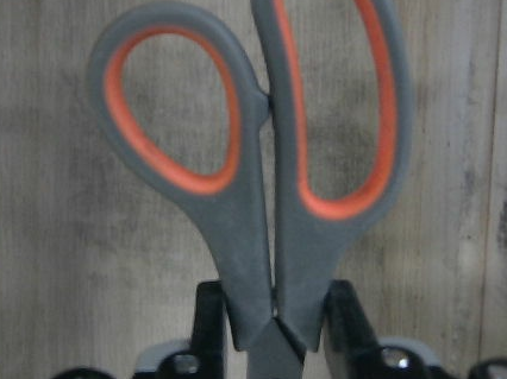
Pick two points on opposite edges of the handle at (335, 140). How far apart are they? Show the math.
Physical size ≈ 3.6 cm
Endpoints: (275, 146), (409, 135)
Size in the image = √((409 - 275)² + (146 - 135)²) = 134 px
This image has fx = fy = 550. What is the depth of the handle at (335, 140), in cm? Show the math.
Depth = focal length · physical size / size in the image = 550 · 3.6 / 134 = 14.8 cm
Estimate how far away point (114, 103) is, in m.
0.136
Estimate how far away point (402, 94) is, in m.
0.143
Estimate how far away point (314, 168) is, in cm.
22.6
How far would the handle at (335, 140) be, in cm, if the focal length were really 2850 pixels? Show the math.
Depth = focal length · physical size / size in the image = 2850 · 3.6 / 134 = 76.6 cm
